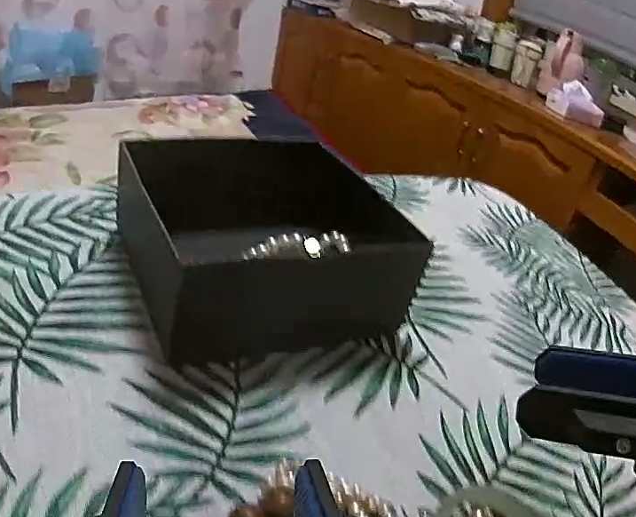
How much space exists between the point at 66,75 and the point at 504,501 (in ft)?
6.434

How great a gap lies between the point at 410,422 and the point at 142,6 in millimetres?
2076

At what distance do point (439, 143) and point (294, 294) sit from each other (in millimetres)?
1513

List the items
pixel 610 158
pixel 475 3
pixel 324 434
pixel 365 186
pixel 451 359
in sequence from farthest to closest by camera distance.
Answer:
pixel 475 3
pixel 610 158
pixel 365 186
pixel 451 359
pixel 324 434

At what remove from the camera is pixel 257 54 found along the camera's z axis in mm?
2274

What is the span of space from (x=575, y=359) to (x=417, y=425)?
0.084 m

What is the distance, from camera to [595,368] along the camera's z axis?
177 millimetres

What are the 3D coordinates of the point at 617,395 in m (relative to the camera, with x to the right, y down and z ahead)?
(0.110, 0.044, 0.172)

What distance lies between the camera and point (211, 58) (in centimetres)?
212.0

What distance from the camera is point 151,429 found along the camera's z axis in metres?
0.198

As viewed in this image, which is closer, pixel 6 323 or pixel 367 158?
pixel 6 323

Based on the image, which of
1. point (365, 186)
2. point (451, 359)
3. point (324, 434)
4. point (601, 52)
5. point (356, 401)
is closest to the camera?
point (324, 434)

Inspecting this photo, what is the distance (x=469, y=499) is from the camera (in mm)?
200

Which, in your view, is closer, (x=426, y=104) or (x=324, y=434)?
(x=324, y=434)

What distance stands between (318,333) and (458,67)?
160.3 cm

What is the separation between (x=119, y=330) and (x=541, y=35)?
2014mm

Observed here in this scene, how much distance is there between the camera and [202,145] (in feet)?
1.017

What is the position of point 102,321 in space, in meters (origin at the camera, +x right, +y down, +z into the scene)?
(-0.101, 0.028, 0.243)

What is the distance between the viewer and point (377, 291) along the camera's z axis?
0.260 meters

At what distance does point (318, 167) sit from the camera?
1.133 feet

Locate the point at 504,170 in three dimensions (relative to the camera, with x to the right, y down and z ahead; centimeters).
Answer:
(52.7, -25.7, 146.7)

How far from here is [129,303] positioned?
0.848ft

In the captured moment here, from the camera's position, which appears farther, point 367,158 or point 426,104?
point 367,158
